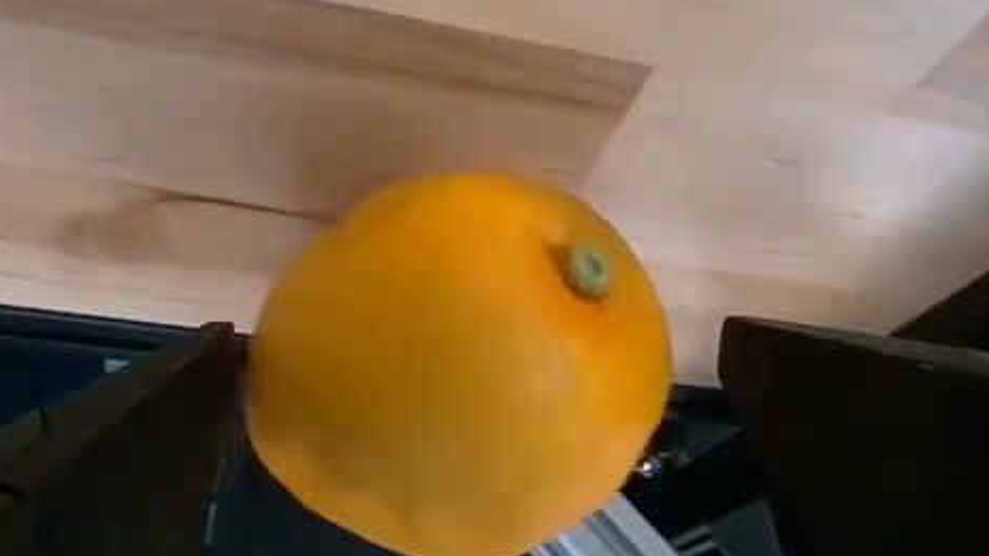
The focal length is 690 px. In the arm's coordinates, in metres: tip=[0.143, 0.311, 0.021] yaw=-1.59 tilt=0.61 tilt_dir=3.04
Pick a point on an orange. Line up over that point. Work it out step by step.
Orange: pixel (459, 365)
Where the gripper would land: (484, 343)
Offset right in the image: about -0.004 m
Offset up in the image: about 0.019 m (as if seen from straight overhead; perspective puts the point's pixel below the landing spot)
Image right, in the arm's axes = (cos(yaw), sin(yaw)) = (cos(-1.59), sin(-1.59)) = (-0.019, -1.000)
Image up, in the arm's axes = (-sin(yaw), cos(yaw)) = (1.000, -0.019)
Move = offset right * image right + offset up * image up = -0.004 * (-0.019, -1.000) + 0.019 * (1.000, -0.019) = (0.019, 0.004) m
Goal = tip + move = (0.143, 0.311) + (0.019, 0.004) = (0.162, 0.315) m
Distance to move = sqrt(0.019^2 + 0.004^2) = 0.019 m
Lined up before moving (within 0.02 m)? 0.019 < 0.02, so yes
